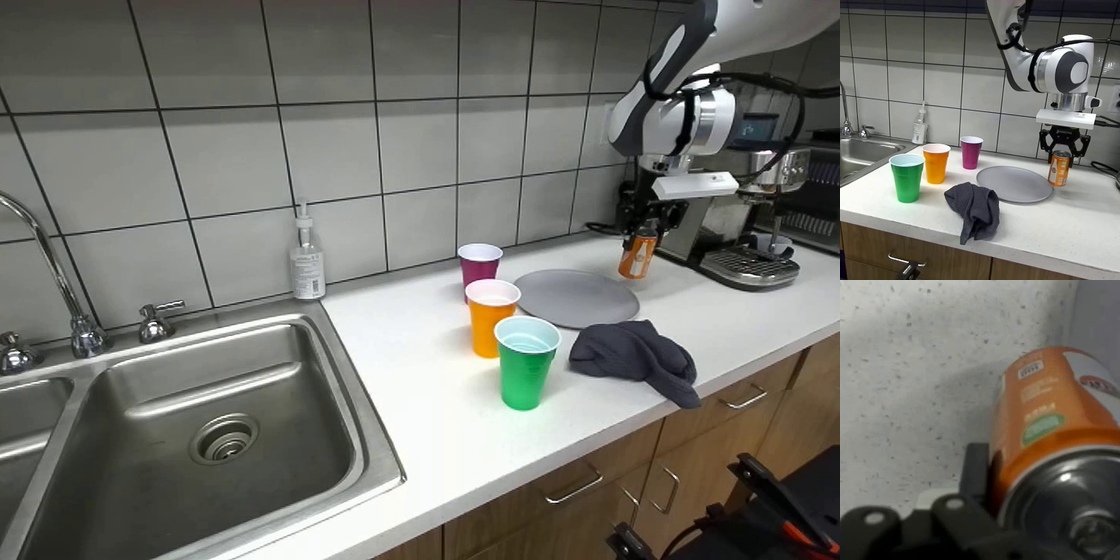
Query: checking depth order, the can at pixel x=1061, y=393 or the spot at x=902, y=500 nearer the camera?
Result: the can at pixel x=1061, y=393
Query: How far from the camera would you say the spot at x=948, y=480 is? Roughly is fine.
Result: about 312mm
Query: How much distance separates the camera from the spot at x=957, y=402? Roughly is fine.
Result: about 286mm
Query: What is the range offset of the spot at x=866, y=491 behind the spot at x=1067, y=449? Roughly is fine.
Result: about 183mm
Query: From the camera's viewpoint, is the spot at x=903, y=359 closer in than the spot at x=1083, y=549? True or false?
Result: false
